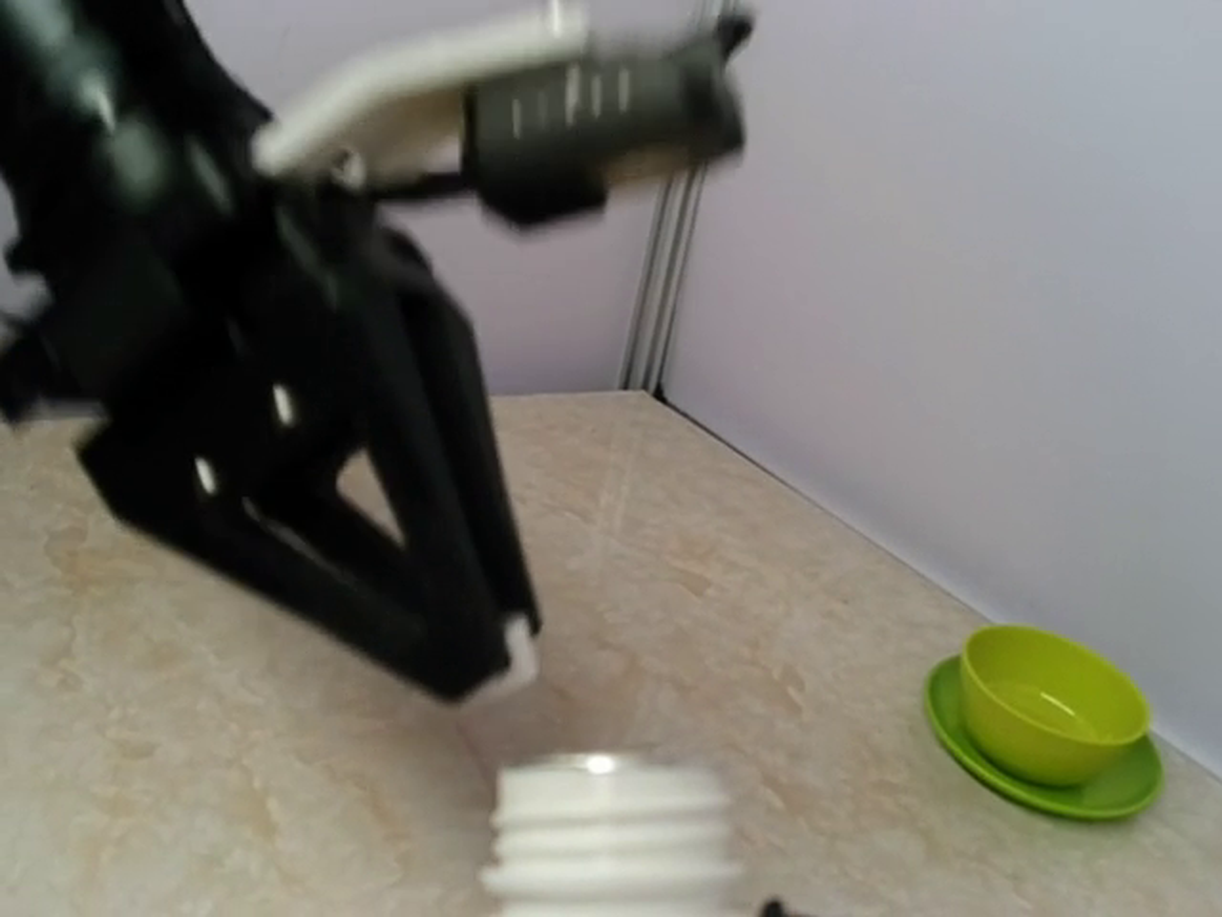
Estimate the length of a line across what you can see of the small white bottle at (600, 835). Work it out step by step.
Real size ≈ 2.0 cm
Edge pixels: (499, 835), (728, 835)
Size in pixels = 728 − 499 = 229 px
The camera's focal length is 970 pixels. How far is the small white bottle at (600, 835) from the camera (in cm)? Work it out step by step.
Depth = focal length × real size / size in pixels = 970 × 2.0 / 229 = 8.5 cm
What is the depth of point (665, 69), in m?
0.166
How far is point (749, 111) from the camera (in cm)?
90.5
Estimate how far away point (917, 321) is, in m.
0.766
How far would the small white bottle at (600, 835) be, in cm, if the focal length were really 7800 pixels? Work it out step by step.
Depth = focal length × real size / size in pixels = 7800 × 2.0 / 229 = 68.1 cm
